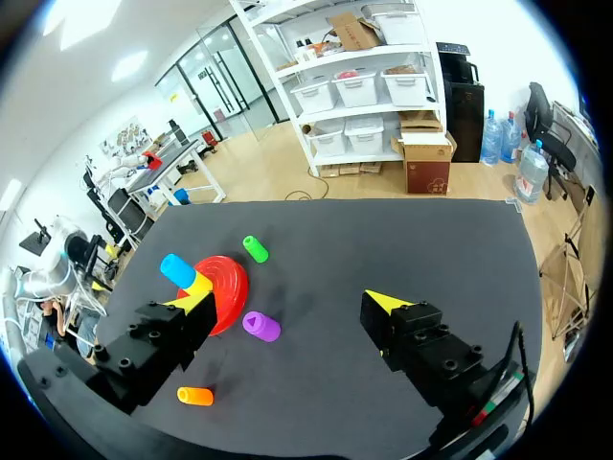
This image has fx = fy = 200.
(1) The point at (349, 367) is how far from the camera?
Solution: From the lens, the point at (349, 367) is about 207 mm away.
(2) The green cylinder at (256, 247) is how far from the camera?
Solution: From the lens, the green cylinder at (256, 247) is about 356 mm away.
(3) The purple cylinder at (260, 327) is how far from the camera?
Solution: From the lens, the purple cylinder at (260, 327) is about 238 mm away.
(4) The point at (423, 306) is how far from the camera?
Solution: From the lens, the point at (423, 306) is about 72 mm away.
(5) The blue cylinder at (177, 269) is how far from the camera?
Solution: From the lens, the blue cylinder at (177, 269) is about 296 mm away.
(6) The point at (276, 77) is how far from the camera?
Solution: From the lens, the point at (276, 77) is about 1192 mm away.
